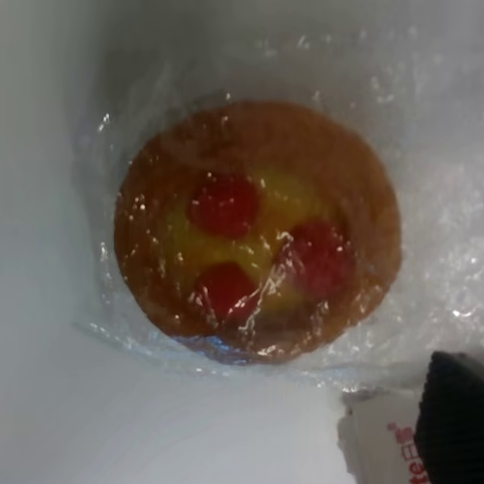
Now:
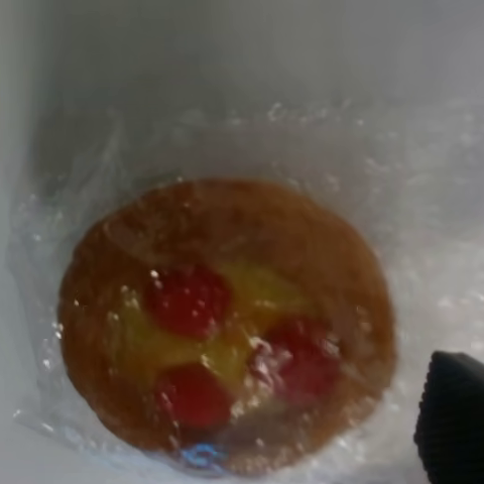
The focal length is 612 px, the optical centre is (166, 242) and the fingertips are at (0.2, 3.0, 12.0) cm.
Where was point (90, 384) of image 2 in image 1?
[142, 279]
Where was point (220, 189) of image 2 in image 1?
[255, 108]
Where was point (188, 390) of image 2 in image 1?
[223, 282]
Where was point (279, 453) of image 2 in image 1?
[299, 338]
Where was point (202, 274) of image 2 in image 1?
[238, 180]
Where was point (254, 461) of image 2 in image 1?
[277, 346]
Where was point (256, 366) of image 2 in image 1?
[281, 260]
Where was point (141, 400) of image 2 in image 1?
[184, 292]
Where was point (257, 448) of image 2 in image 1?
[280, 334]
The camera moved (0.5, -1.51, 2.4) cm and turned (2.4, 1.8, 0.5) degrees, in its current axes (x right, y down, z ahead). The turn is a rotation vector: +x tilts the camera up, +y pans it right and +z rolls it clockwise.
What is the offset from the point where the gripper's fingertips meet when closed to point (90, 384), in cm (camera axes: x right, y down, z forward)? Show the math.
In image 1: (142, 279)
Lens distortion: small
Without the rotation = (142, 279) rotated by (-2.4, -1.8, -0.5) degrees = (123, 305)
Disparity in y = 305 - 384 = -79 px
Pixels from centre = 305 - 242 = 63 px
Depth = (focal length · move down - pixels from centre · move ahead) / disparity = (612 · (-1.51) - 63 · 2.4) / (-79) = (-924.12 - 151.2) / (-79) = -1075.32 / (-79) = 13.6 cm
Right of the camera = (x - centre x) · depth / focal length = (90 - 166) · 13.6 / 612 = -1.7 cm
Down from the camera = (y - centre y) · depth / focal length = (384 - 242) · 13.6 / 612 = 3.2 cm
From the fingertips = (right, down, depth) - fingertips = (-1.7, 3.2, 13.6) - (0.2, 3.0, 12.0) = (-1.9, 0.2, 1.6) cm
If I closed now, would that point be between the fingertips? no
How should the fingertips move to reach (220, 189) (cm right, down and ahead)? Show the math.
In image 1: (255, 108)
Lens distortion: small
Without the rotation = (255, 108) rotated by (-2.4, -1.8, -0.5) degrees = (234, 134)
Disparity in y = 134 - 189 = -55 px
Pixels from centre = 134 - 242 = -108 px
Depth = (focal length · move down - pixels from centre · move ahead) / disparity = (612 · (-1.51) - (-108) · 2.4) / (-55) = (-924.12 - (-259.2)) / (-55) = -664.92 / (-55) = 12.1 cm
Right of the camera = (x - centre x) · depth / focal length = (220 - 166) · 12.1 / 612 = 1.1 cm
Down from the camera = (y - centre y) · depth / focal length = (189 - 242) · 12.1 / 612 = -1.0 cm
From the fingertips = (right, down, depth) - fingertips = (1.1, -1.0, 12.1) - (0.2, 3.0, 12.0) = (0.9, -4.0, 0.1) cm
If I closed now, would that point be between the fingertips? no
